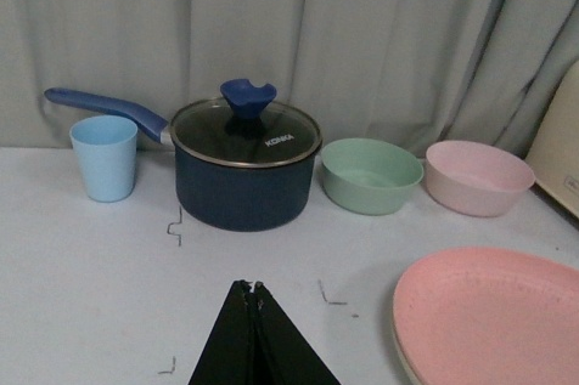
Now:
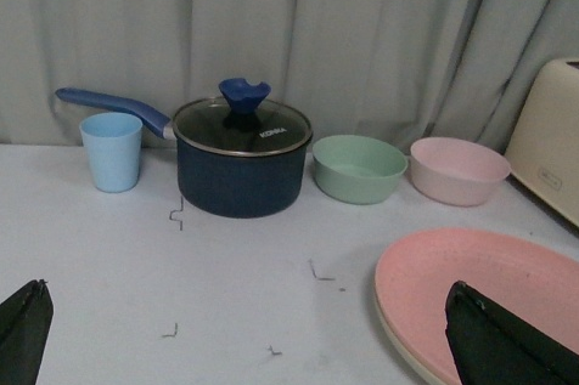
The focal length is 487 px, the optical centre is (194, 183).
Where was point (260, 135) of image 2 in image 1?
[266, 143]
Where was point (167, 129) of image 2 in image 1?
[164, 134]
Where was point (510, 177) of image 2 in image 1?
[534, 187]
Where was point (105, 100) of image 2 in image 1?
[97, 102]
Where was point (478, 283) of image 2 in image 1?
[504, 309]
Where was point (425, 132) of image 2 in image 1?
[441, 134]
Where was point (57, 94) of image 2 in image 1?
[46, 95]
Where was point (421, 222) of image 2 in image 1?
[438, 236]
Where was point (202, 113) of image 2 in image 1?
[202, 117]
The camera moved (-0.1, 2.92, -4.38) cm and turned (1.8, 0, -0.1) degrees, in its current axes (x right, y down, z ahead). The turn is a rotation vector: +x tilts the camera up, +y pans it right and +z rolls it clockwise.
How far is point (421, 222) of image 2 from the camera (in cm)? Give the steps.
In image 1: (438, 236)
Lens distortion: small
With the camera's turn undone = (438, 236) rotated by (-1.8, 0, 0.1) degrees = (439, 252)
Shift in y = 252 - 222 = 30 px
Pixels from centre = 252 - 183 = 69 px
Depth = (focal length · move down - pixels from centre · move ahead) / shift = (487 · 2.92 - 69 · (-4.38)) / 30 = (1422.04 - (-302.22)) / 30 = 1724.26 / 30 = 57.5 cm
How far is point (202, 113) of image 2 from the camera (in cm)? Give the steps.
In image 1: (202, 117)
Lens distortion: small
With the camera's turn undone = (202, 117) rotated by (-1.8, 0, 0.1) degrees = (202, 133)
Shift in y = 133 - 113 = 20 px
Pixels from centre = 133 - 183 = -50 px
Depth = (focal length · move down - pixels from centre · move ahead) / shift = (487 · 2.92 - (-50) · (-4.38)) / 20 = (1422.04 - 219) / 20 = 1203.04 / 20 = 60.2 cm
